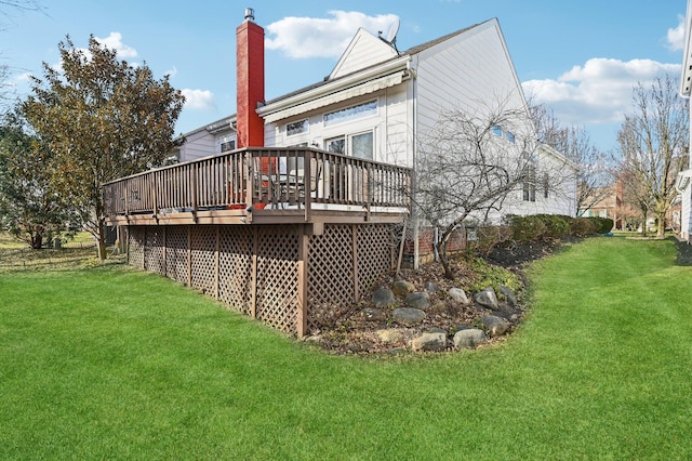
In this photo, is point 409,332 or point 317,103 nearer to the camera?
point 409,332

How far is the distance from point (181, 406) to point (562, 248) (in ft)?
47.9

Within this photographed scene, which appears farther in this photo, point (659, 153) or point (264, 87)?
point (659, 153)

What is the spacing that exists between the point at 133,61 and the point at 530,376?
16151 mm

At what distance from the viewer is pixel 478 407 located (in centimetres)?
425

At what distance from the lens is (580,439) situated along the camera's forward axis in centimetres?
364

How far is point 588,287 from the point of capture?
912 centimetres

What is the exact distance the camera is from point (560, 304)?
793 cm

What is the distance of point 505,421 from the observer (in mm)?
3957

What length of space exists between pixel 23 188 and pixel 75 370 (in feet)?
45.7

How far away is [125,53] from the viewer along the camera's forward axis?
14.1 meters

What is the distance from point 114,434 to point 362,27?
1184cm

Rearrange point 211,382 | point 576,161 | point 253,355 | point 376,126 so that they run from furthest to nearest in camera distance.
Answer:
point 576,161 > point 376,126 > point 253,355 > point 211,382

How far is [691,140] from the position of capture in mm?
15297

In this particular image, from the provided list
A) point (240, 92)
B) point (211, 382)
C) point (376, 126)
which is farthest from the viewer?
point (240, 92)

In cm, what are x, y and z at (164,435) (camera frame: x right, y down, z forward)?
(-178, 201, 375)

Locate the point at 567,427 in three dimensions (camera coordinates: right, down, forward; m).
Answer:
(2.22, 1.98, 3.82)

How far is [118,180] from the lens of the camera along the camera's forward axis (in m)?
11.3

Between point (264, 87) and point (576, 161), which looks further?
point (576, 161)

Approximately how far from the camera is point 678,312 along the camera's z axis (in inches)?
272

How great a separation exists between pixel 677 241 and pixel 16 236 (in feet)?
96.9

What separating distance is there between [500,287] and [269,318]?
515cm

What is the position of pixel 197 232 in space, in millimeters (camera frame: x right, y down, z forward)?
(-3642, 40, 9344)
